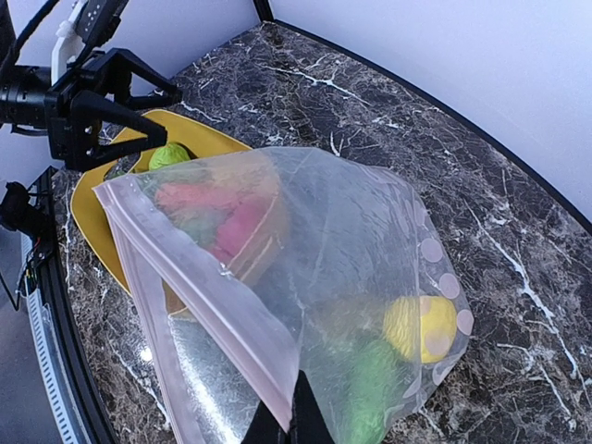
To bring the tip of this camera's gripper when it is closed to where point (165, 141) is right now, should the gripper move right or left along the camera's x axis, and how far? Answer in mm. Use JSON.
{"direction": "left", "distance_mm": 96}

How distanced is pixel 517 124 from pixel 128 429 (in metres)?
0.711

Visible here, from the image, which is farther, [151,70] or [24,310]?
[24,310]

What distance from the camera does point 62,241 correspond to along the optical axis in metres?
0.530

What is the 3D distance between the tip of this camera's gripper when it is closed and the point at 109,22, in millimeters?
253

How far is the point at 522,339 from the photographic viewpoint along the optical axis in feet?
0.934

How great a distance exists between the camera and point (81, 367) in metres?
0.394

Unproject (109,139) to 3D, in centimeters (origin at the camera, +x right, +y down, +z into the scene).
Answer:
(-41.6, -19.5, 64.4)

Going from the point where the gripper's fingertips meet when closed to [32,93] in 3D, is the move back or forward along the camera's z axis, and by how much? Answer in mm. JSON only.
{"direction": "forward", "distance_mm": 96}

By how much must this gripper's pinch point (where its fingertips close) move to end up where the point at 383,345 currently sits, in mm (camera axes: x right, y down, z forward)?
(56, 20, 78)

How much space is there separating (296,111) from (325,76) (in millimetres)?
106

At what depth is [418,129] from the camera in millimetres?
451

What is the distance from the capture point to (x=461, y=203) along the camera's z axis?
1.252 ft

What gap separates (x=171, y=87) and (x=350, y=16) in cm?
44.6

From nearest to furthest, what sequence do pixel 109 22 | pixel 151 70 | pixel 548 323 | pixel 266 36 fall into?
pixel 109 22
pixel 151 70
pixel 548 323
pixel 266 36

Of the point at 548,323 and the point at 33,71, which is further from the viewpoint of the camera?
the point at 548,323

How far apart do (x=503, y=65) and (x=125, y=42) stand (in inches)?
29.92

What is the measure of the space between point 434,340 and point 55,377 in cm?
56.4

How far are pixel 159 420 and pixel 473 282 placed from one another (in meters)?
0.434

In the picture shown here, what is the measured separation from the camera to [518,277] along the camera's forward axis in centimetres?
31.8

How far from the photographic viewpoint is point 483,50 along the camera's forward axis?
1.117 ft

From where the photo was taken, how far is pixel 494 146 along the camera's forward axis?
0.423 meters

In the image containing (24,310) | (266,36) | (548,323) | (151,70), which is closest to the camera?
(151,70)

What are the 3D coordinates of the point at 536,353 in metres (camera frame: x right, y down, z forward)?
(0.294, 0.154, 0.271)

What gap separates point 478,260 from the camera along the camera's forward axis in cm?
34.2

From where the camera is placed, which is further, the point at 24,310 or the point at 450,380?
the point at 24,310

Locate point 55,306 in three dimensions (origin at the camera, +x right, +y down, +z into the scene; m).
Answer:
(-0.428, 0.154, 0.462)
